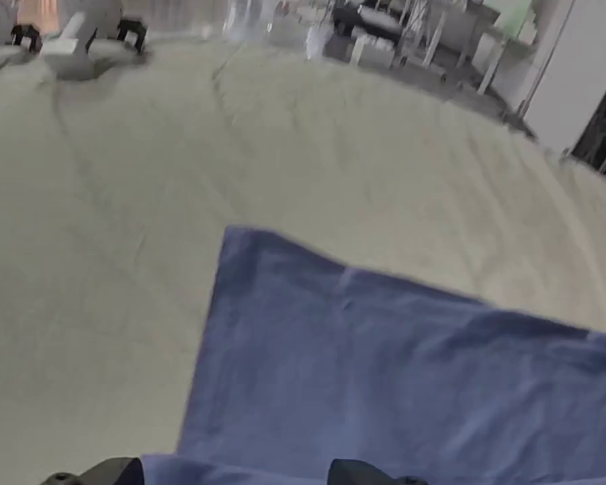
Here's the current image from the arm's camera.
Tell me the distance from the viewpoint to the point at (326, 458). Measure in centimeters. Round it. 20 cm
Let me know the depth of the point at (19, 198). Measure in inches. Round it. 11 in
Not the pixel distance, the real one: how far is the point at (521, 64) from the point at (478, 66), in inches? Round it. 43 in
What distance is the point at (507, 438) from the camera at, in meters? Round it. 0.25 m
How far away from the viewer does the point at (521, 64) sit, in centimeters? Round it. 323 cm
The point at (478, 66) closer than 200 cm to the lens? No
